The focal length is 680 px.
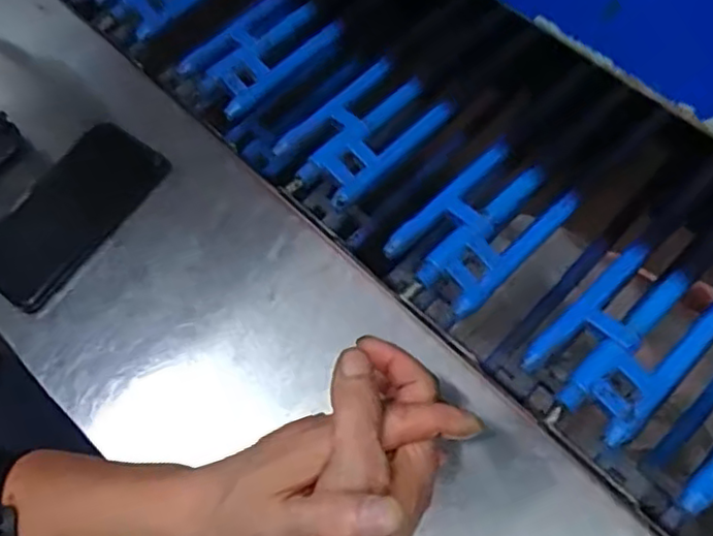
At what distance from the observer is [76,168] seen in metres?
0.55

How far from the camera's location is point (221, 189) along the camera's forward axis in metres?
0.55

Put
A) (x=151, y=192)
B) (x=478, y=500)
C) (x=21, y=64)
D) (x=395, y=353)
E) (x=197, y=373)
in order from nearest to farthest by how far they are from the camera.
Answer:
(x=395, y=353) < (x=478, y=500) < (x=197, y=373) < (x=151, y=192) < (x=21, y=64)

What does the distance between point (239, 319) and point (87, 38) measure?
0.33 metres

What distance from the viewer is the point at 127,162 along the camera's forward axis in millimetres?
548

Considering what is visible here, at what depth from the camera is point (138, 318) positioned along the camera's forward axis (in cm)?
50.8

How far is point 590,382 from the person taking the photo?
1.685 ft

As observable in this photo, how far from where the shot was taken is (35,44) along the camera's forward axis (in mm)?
631

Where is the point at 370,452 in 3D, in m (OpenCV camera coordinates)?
(0.007, 0.085, 0.315)

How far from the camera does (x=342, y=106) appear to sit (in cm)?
62.1

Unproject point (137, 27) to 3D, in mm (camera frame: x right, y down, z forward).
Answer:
(-230, -252, 709)

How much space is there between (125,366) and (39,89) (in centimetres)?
30.6

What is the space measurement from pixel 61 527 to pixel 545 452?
0.30 m

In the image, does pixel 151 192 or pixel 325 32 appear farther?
pixel 325 32

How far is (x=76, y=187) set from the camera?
0.55m

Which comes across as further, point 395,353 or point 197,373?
point 197,373

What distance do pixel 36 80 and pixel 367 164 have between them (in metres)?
0.33

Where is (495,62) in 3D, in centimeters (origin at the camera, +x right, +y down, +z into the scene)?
(12.4, -18.3, 61.6)

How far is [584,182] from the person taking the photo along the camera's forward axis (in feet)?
1.92

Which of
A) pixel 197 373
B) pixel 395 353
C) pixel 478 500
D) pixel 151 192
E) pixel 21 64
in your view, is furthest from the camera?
pixel 21 64

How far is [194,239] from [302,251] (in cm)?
9.0

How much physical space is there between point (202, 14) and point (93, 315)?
14.14 inches

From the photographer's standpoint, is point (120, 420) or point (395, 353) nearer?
point (395, 353)
